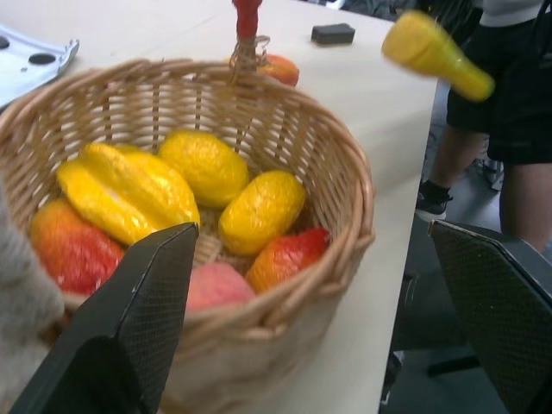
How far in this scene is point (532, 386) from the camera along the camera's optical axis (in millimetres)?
64

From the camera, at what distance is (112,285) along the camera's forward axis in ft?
0.211

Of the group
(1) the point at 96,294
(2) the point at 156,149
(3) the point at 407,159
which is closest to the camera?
(1) the point at 96,294

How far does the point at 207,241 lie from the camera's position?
24.4cm

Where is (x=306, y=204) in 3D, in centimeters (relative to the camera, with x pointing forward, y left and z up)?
(24.9, -2.2, 0.3)

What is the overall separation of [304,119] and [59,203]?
164mm

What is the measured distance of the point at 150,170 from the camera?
224 millimetres

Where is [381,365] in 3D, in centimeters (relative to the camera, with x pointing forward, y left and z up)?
(21.5, -6.7, -10.0)

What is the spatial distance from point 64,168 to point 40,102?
4.1 cm

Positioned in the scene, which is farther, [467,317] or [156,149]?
[156,149]

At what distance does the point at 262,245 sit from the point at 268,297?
0.108 metres

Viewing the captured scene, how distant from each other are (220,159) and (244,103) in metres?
0.047

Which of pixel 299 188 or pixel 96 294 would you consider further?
pixel 299 188

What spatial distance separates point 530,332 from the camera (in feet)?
0.205

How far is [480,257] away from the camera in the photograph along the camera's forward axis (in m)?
0.078

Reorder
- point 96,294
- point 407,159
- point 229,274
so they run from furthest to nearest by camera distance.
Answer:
point 407,159
point 229,274
point 96,294

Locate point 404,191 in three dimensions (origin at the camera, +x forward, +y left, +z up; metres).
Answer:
(0.337, -0.127, 0.017)

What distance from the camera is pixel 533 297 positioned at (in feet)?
0.201

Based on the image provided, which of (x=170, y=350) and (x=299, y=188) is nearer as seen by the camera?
(x=170, y=350)

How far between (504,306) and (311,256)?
13.1 cm

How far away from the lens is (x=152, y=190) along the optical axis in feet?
0.707

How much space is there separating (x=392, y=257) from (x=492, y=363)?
0.685 ft

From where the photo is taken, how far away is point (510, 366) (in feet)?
0.221
